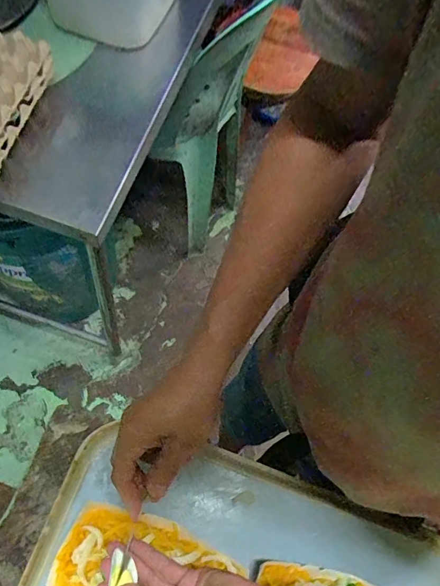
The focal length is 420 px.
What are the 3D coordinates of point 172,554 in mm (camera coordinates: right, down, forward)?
(-43, 252, 353)

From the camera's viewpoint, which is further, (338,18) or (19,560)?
(19,560)

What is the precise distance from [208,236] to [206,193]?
0.195m

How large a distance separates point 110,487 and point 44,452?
94 mm

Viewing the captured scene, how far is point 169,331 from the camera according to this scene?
1368 mm

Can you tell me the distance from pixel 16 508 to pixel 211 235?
1.236 metres

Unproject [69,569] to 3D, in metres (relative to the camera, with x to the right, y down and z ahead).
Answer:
(-0.141, 0.263, 0.330)

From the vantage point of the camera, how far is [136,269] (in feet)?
4.664

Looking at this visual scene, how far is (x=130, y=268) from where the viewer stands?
4.673 feet

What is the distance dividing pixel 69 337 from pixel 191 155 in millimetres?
629

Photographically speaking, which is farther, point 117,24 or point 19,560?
point 117,24

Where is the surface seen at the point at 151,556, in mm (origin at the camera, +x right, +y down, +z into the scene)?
(-57, 229, 316)

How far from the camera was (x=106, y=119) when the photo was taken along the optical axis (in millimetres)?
904

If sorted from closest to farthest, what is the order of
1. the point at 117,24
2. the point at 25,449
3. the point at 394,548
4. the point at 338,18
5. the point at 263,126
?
the point at 338,18
the point at 394,548
the point at 117,24
the point at 25,449
the point at 263,126

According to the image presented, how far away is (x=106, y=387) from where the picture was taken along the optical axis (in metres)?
1.252

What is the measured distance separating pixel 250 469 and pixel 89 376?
36.38 inches

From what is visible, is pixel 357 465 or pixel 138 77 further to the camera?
pixel 138 77

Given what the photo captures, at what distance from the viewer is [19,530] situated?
1.241 feet

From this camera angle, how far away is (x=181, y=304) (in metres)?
1.410

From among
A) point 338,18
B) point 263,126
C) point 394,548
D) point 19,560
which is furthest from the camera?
point 263,126

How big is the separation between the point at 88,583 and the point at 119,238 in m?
1.127

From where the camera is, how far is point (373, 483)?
13.52 inches

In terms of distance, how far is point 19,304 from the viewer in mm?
1161
